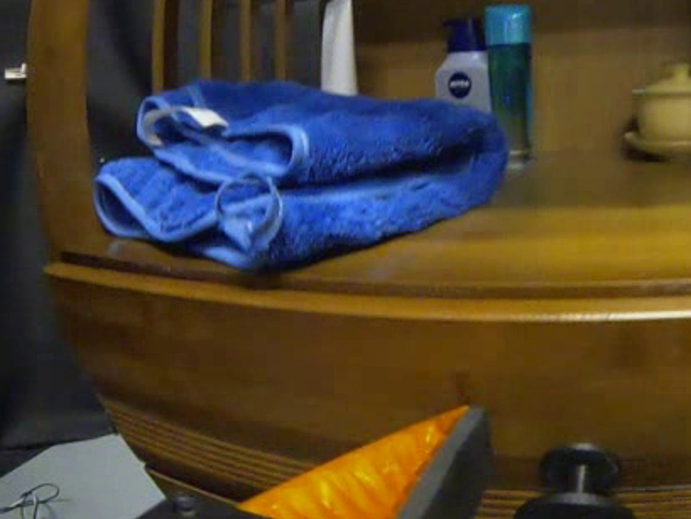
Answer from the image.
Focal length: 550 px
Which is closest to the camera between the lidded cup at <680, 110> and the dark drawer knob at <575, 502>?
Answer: the dark drawer knob
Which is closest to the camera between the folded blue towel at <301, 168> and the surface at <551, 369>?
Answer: the surface at <551, 369>
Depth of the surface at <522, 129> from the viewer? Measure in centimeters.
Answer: approx. 40.7 centimeters
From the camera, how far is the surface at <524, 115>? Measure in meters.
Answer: approx. 0.403 meters
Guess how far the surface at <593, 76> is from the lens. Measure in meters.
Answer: approx. 0.424 meters
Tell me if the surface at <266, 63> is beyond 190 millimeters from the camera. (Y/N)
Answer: Y
